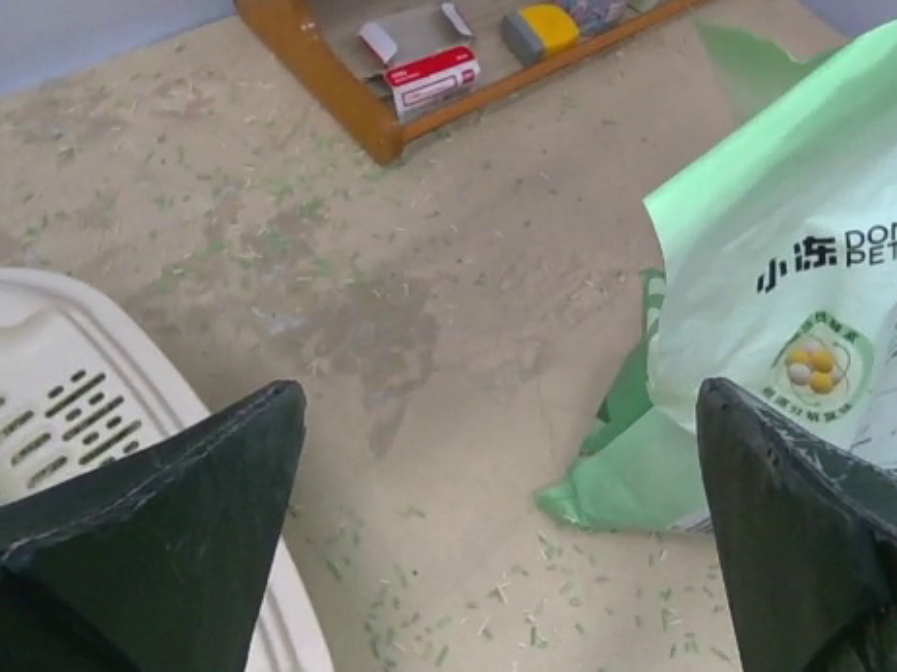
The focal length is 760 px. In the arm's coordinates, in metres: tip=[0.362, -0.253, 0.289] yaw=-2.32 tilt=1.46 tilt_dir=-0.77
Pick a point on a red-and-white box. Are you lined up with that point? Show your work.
Red-and-white box: pixel (431, 76)
Going straight down, the gripper lands at: (416, 642)
Error right in the image ≈ -0.025 m
Error up in the image ≈ 0.339 m
Image right, in the arm's axes = (cos(yaw), sin(yaw)) = (cos(-2.32), sin(-2.32)) = (-0.681, -0.732)
Image up, in the arm's axes = (-sin(yaw), cos(yaw)) = (0.732, -0.681)
Move = error right × image right + error up × image up = -0.025 × (-0.681, -0.732) + 0.339 × (0.732, -0.681) = (0.265, -0.213) m
Target = tip + move = (0.362, -0.253) + (0.265, -0.213) = (0.627, -0.466) m
Distance to move = √(0.265² + (-0.213)²) = 0.340 m
Lined up (within 0.02 m)? 0.340 ≥ 0.02, so no
